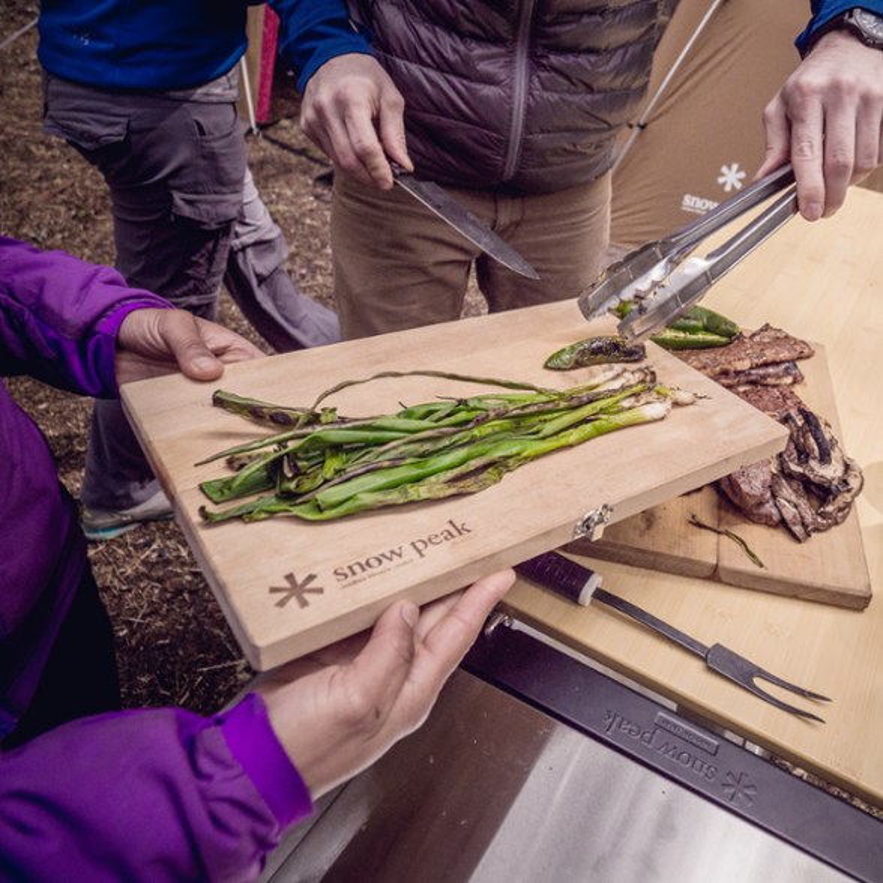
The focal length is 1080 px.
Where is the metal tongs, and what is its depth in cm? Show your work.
Location: (681, 275)
Edge pixels: (586, 317), (795, 186)
Span in pixels = sqrt((795 - 586)^2 + (317 - 186)^2) = 247 px
Actual span: about 18.2 cm
Depth = focal length * actual span / span in pixels = 1080 * 18.2 / 247 = 79.6 cm
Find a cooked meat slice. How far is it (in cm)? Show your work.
Location: (748, 352)
Edge pixels: (687, 362), (807, 343)
Span in pixels = sqrt((807 - 687)^2 + (362 - 343)^2) = 121 px
Actual span: about 10.5 cm
Depth = focal length * actual span / span in pixels = 1080 * 10.5 / 121 = 93.7 cm
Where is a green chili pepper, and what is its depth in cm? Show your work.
Location: (595, 353)
Edge pixels: (544, 362), (643, 346)
Span in pixels = sqrt((643 - 544)^2 + (362 - 346)^2) = 100 px
Actual span: about 7.8 cm
Depth = focal length * actual span / span in pixels = 1080 * 7.8 / 100 = 84.2 cm
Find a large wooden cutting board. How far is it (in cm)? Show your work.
Location: (437, 536)
Edge pixels: (180, 523), (775, 424)
Span in pixels = sqrt((775 - 180)^2 + (523 - 424)^2) = 603 px
Actual span: about 40.0 cm
Depth = focal length * actual span / span in pixels = 1080 * 40.0 / 603 = 71.6 cm
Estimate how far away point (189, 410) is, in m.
0.741
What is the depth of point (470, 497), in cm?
71.0
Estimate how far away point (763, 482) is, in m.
0.801
